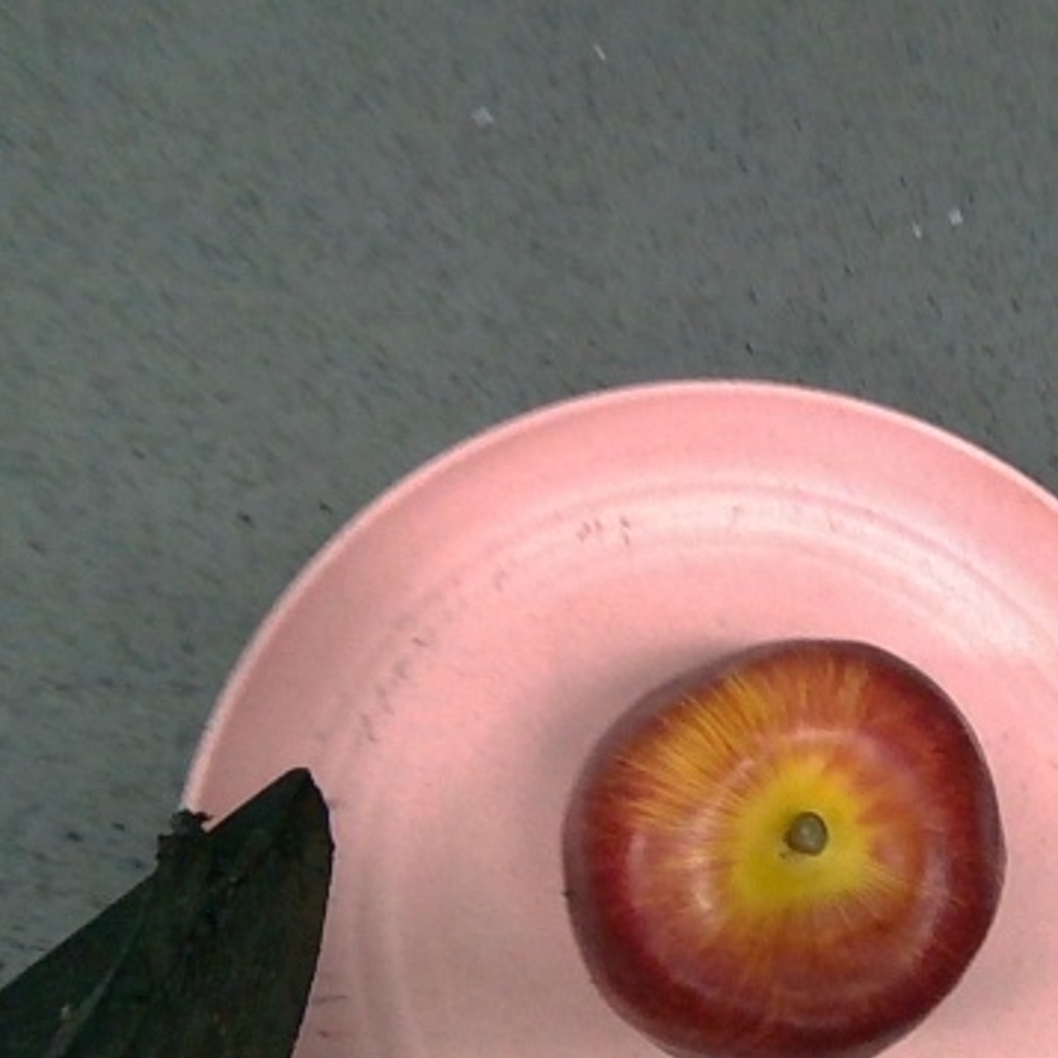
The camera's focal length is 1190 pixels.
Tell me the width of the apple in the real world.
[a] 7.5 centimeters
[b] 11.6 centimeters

a

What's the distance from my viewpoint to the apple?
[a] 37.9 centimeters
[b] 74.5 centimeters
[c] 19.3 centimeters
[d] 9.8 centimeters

c

